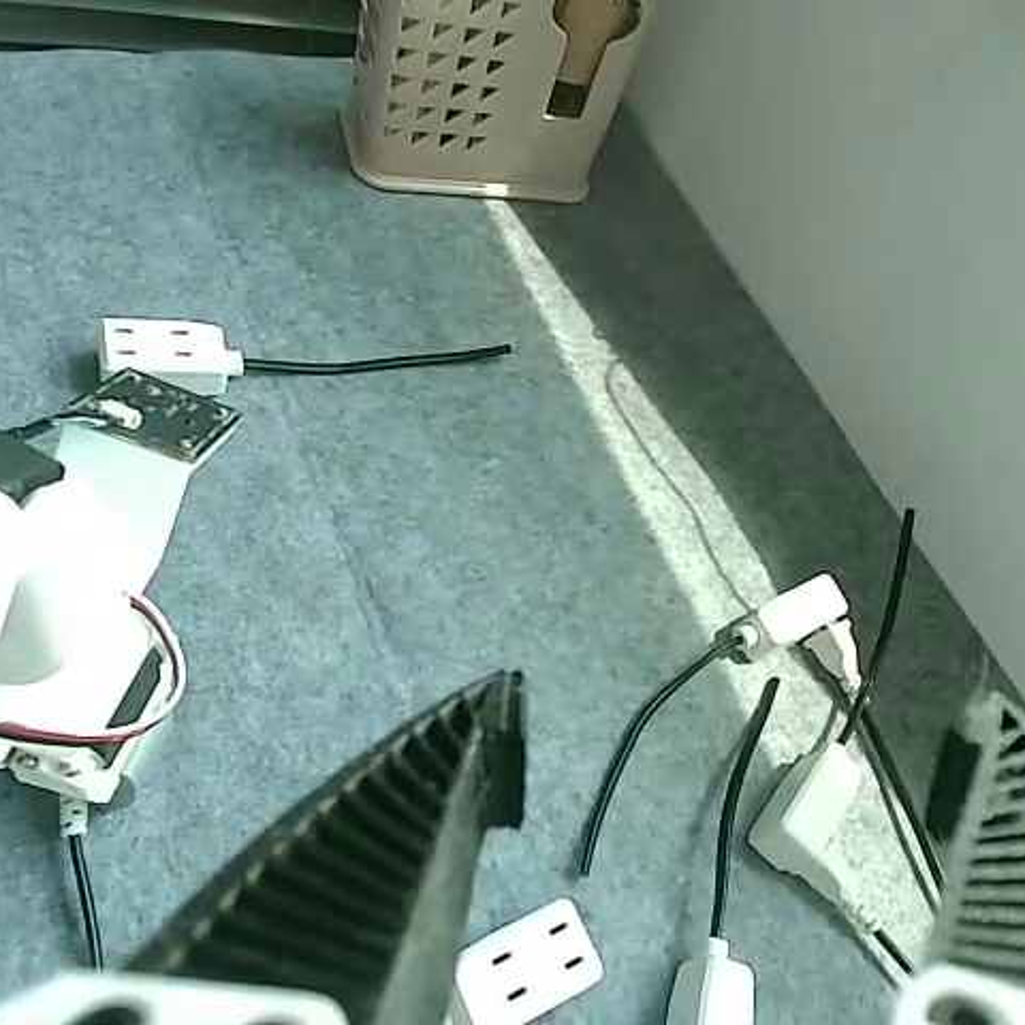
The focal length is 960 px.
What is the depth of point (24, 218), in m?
0.438
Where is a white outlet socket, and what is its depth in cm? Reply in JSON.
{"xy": [532, 962], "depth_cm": 32.0}
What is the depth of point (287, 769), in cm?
34.7
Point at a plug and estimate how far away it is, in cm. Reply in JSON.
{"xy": [714, 991], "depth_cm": 32.9}
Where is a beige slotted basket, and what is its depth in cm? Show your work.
Location: (487, 95)
Endpoints: (349, 101), (620, 101)
Size in the image = 620 - 349 = 271 px
Actual size ≈ 14.4 cm
Depth = focal length · actual size / size in the image = 960 · 14.4 / 271 = 51.0 cm
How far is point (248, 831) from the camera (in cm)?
33.3
